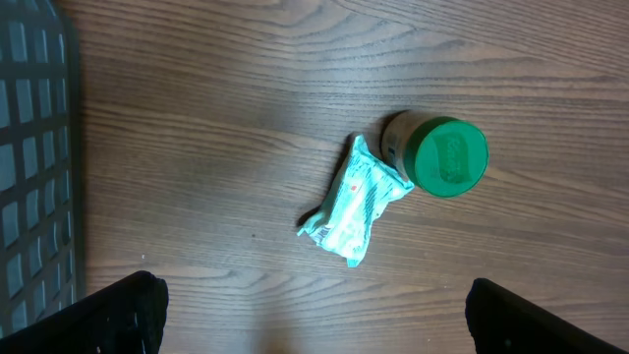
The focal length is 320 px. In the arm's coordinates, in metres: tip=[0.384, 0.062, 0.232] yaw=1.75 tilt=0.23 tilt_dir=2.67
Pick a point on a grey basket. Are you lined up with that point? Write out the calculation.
Grey basket: at (42, 266)
Spot straight below the gripper: (280, 147)
Gap right in the image ≈ -0.179 m
Gap up in the image ≈ -0.070 m
Image right, in the arm's axes = (cos(yaw), sin(yaw)) = (cos(1.75), sin(1.75)) = (-0.178, 0.984)
Image up, in the arm's axes = (-sin(yaw), cos(yaw)) = (-0.984, -0.178)
Move = gap right × image right + gap up × image up = -0.179 × (-0.178, 0.984) + (-0.070) × (-0.984, -0.178) = (0.101, -0.164) m
New position = tip + move = (0.384, 0.062) + (0.101, -0.164) = (0.485, -0.102) m
Distance to move = √(0.101² + (-0.164)²) = 0.193 m
Lined up (within 0.02 m)? 0.193 ≥ 0.02, so no
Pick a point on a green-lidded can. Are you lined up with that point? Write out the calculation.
Green-lidded can: at (435, 148)
Spot straight below the gripper: (280, 147)
Gap right in the image ≈ 0.119 m
Gap up in the image ≈ 0.013 m
Image right, in the arm's axes = (cos(yaw), sin(yaw)) = (cos(1.75), sin(1.75)) = (-0.178, 0.984)
Image up, in the arm's axes = (-sin(yaw), cos(yaw)) = (-0.984, -0.178)
Move = gap right × image right + gap up × image up = 0.119 × (-0.178, 0.984) + 0.013 × (-0.984, -0.178) = (-0.034, 0.115) m
New position = tip + move = (0.384, 0.062) + (-0.034, 0.115) = (0.350, 0.177) m
Distance to move = √((-0.034)² + 0.115²) = 0.120 m
Lined up (within 0.02 m)? 0.120 ≥ 0.02, so no
